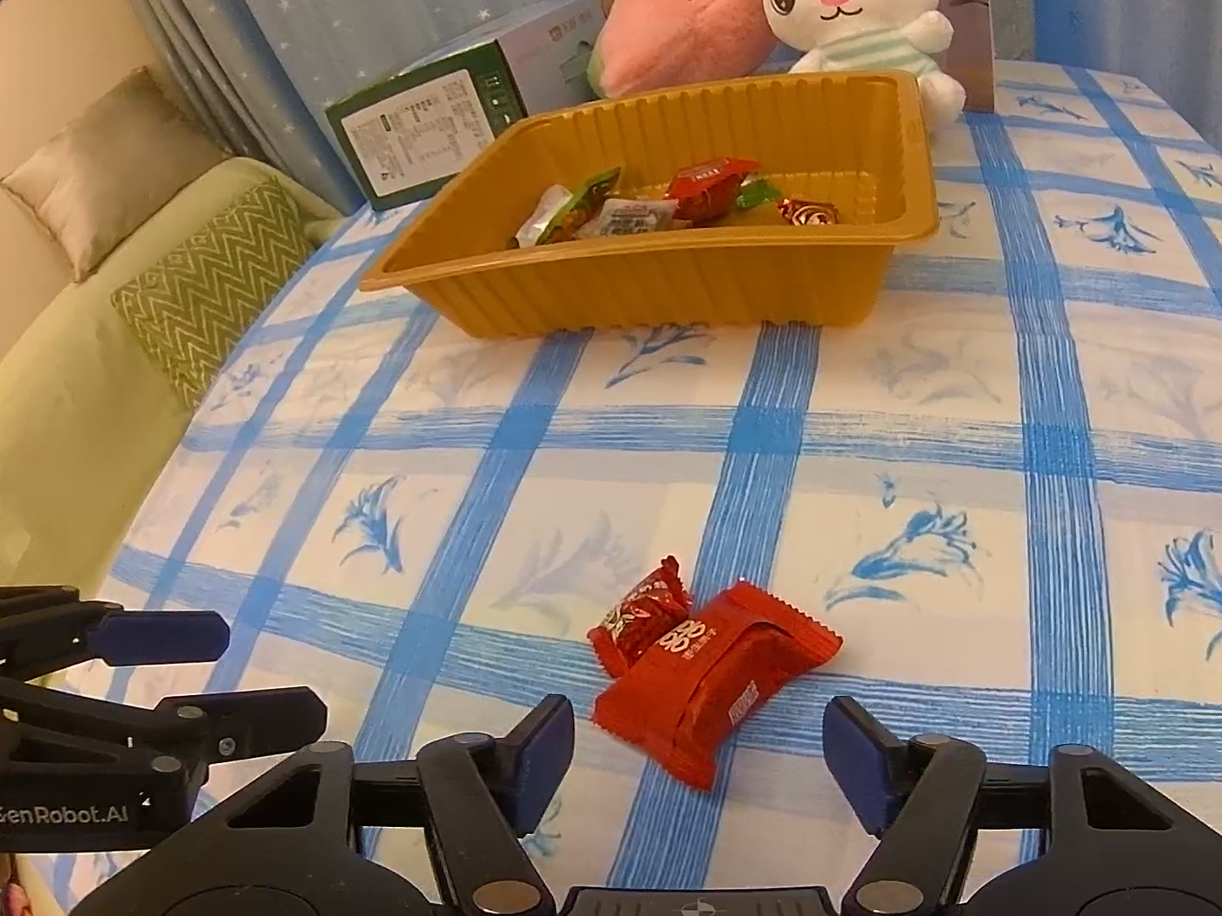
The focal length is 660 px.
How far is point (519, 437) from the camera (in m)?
0.289
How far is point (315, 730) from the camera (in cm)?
16.3
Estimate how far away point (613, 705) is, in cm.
18.8
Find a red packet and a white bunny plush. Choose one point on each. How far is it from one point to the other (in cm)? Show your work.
Red packet: pixel (725, 659), depth ≈ 18.2 cm
White bunny plush: pixel (861, 9), depth ≈ 29.2 cm
Gap across the image ≈ 38.0 cm
Depth gap = 29.2 - 18.2 = 11.0 cm
Distance = sqrt(gap across the image^2 + depth gap^2) = sqrt(38.0^2 + 11.0^2) = 39.6 cm
